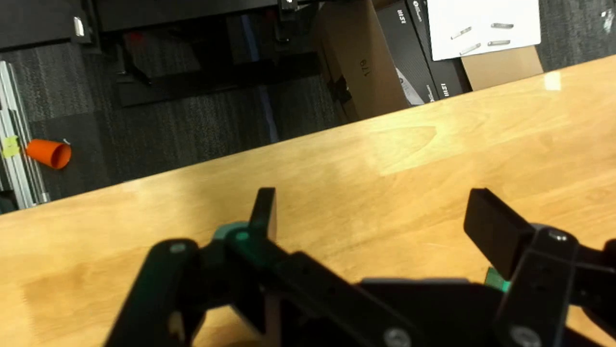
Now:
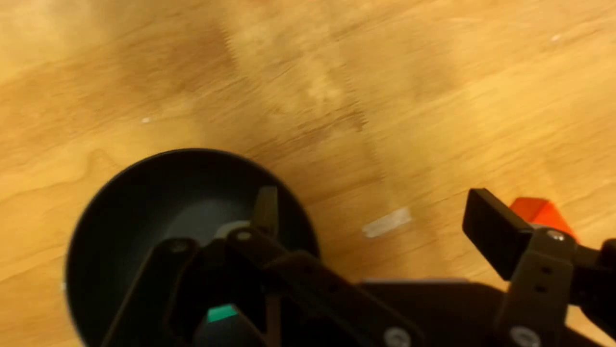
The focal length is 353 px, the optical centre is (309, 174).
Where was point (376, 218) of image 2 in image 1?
out of view
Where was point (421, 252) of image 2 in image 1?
out of view
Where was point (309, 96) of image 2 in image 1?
hidden
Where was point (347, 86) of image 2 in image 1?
hidden
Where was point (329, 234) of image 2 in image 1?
out of view
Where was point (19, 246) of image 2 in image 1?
out of view
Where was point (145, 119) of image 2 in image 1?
hidden
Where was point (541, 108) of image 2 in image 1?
hidden
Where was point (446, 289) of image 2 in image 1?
on the gripper
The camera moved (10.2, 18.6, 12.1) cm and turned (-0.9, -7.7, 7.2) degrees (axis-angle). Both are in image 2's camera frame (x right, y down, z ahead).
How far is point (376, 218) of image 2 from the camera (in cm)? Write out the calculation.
In image 1: out of view, so can't triangulate
Depth ~ 30.1 cm
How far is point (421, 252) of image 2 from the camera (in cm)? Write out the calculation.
In image 1: out of view, so can't triangulate
Depth ~ 30.3 cm
